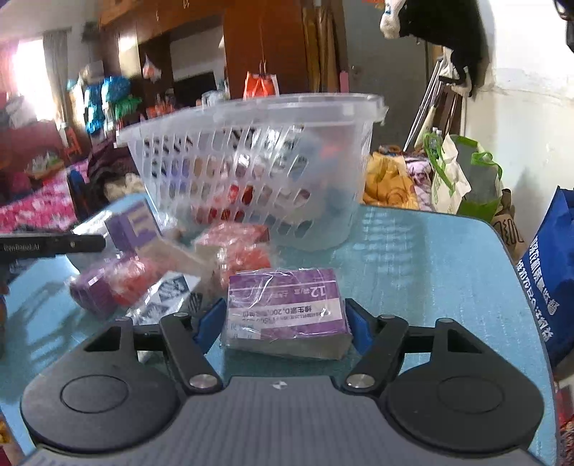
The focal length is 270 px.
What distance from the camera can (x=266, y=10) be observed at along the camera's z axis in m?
1.71

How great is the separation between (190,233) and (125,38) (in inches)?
139.86

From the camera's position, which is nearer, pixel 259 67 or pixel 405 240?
pixel 405 240

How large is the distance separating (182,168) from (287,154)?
11.3cm

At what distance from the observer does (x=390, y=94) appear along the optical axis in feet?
6.91

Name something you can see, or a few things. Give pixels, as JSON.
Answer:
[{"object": "blue bag", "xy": [553, 287]}]

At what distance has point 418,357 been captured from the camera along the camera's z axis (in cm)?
12.3

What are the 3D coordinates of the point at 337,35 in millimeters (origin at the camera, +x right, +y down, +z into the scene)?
(520, -1961, 1989)

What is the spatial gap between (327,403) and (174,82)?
354.2 cm

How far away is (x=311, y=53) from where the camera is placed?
1.97 m

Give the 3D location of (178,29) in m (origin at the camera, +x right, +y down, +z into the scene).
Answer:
(-1.136, -2.274, 2.058)

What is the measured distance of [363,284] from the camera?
0.20 m

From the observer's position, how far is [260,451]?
0.04 meters

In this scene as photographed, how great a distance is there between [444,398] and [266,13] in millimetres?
2632

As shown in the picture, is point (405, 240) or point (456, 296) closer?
point (456, 296)

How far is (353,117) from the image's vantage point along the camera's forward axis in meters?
0.16

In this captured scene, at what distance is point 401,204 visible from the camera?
83.1 cm

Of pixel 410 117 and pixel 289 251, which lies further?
pixel 410 117
